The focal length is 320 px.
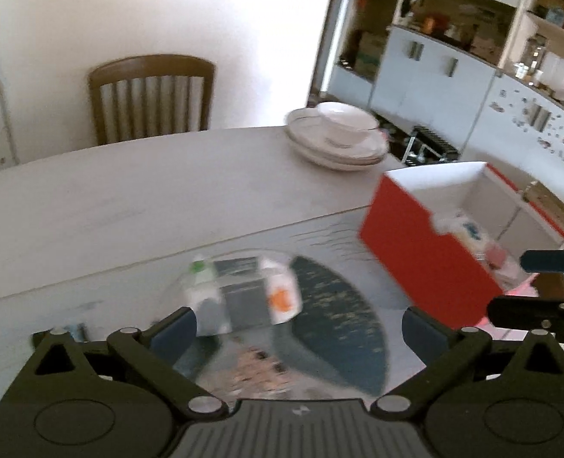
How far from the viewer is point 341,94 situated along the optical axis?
9.548ft

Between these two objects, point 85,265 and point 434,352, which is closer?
point 434,352

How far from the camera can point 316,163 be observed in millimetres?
579

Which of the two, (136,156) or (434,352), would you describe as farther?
(136,156)

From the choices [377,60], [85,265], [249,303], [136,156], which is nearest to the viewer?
[249,303]

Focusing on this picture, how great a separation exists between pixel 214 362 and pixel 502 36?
2528 millimetres

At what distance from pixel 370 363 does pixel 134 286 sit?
0.872ft

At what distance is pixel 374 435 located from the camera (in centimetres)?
4.8

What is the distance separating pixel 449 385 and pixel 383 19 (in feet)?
9.93

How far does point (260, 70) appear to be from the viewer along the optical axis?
121.2 centimetres

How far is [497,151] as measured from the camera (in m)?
1.68

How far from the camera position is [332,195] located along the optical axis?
1.680ft

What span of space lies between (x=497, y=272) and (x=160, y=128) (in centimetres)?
115.7

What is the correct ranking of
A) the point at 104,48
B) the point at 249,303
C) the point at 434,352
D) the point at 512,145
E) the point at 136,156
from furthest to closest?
the point at 512,145, the point at 104,48, the point at 136,156, the point at 249,303, the point at 434,352

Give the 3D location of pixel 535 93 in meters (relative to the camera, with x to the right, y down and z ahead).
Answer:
(1.480, -0.811, 1.321)

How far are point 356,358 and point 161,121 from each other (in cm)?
110.2

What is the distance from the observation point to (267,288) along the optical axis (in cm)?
30.1

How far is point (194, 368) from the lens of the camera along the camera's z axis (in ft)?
0.89

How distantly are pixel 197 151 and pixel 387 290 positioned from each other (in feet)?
1.29

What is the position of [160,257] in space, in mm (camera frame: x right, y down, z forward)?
(-145, 33, 363)

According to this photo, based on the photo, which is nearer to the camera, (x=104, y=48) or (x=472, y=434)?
(x=472, y=434)

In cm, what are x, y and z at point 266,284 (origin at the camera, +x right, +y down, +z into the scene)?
(-1.5, 5.3, 30.1)

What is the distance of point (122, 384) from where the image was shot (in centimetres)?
6.2
